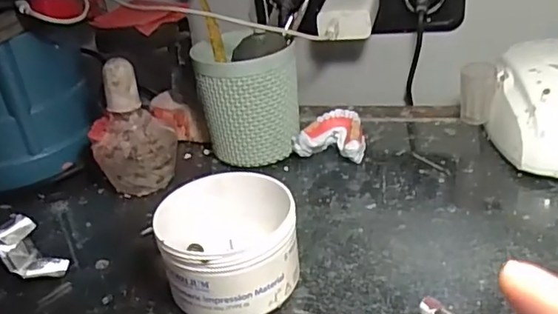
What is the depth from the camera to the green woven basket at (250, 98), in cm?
53.7
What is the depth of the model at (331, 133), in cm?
53.1
